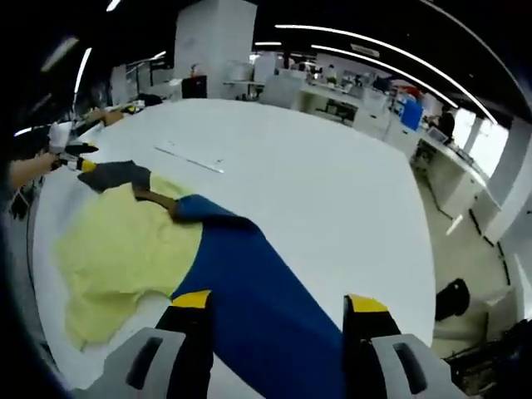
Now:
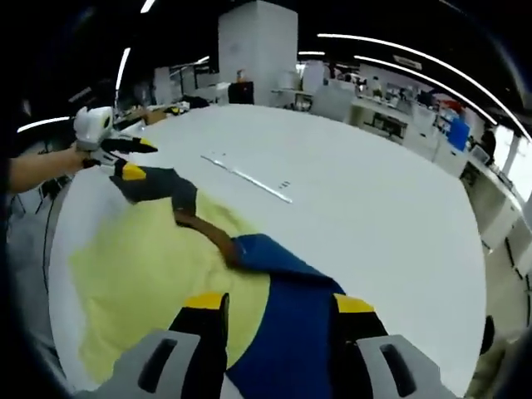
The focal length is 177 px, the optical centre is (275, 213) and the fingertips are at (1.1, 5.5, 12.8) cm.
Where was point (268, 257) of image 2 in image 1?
[200, 208]
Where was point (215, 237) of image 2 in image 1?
[164, 203]
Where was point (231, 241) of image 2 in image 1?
[175, 202]
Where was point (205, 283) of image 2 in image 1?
[157, 236]
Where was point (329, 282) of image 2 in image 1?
[247, 223]
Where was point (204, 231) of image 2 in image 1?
[157, 200]
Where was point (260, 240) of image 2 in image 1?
[194, 198]
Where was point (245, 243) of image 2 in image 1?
[184, 201]
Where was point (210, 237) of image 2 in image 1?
[161, 203]
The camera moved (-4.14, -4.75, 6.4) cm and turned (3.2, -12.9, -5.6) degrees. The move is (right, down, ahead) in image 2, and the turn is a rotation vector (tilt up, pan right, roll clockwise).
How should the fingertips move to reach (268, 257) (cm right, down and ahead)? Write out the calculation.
Same point in image 1: (200, 208)
Lens distortion: small
With the camera's turn undone = (200, 208) rotated by (-3.2, 12.9, 5.6) degrees = (244, 213)
Parallax in y = 213 - 257 = -44 px
Pixels from centre = 213 - 213 = 0 px
Depth = (focal length × move down - pixels from centre × move ahead) / parallax = (177 × (-4.75) - 0 × 6.4) / (-44) = (-840.75 - 0) / (-44) = -840.75 / (-44) = 19.1 cm
Right of the camera ≈ -0.7 cm
Down from the camera ≈ 4.9 cm
Offset = (right, down, depth) - fingertips = (-0.7, 4.9, 19.1) - (1.1, 5.5, 12.8) = (-1.8, -0.6, 6.3) cm
Would the fingertips close on that exact spot? no
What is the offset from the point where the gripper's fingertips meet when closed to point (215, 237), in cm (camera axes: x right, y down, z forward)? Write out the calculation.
Same point in image 1: (164, 203)
Lens distortion: too large to triangulate
Depth by eye ≈ 21.5 cm
Right of the camera ≈ -7.6 cm
Down from the camera ≈ 3.0 cm
Offset = (right, down, depth) - fingertips = (-7.6, 3.0, 21.5) - (1.1, 5.5, 12.8) = (-8.7, -2.5, 8.7) cm
Would the fingertips close on that exact spot? no
